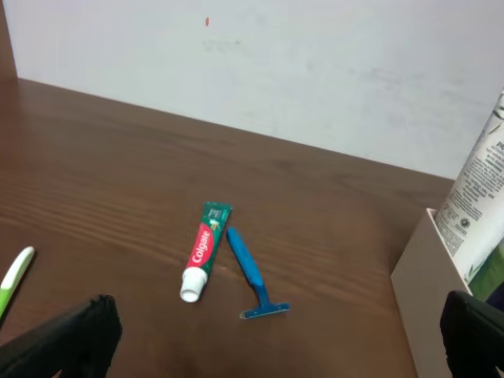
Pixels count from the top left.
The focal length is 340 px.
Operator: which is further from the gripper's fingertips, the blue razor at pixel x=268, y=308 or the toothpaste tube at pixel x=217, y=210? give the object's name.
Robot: The toothpaste tube
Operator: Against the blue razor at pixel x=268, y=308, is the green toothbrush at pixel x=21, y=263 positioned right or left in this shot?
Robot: Left
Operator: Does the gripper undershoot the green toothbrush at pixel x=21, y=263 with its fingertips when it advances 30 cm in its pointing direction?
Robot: No
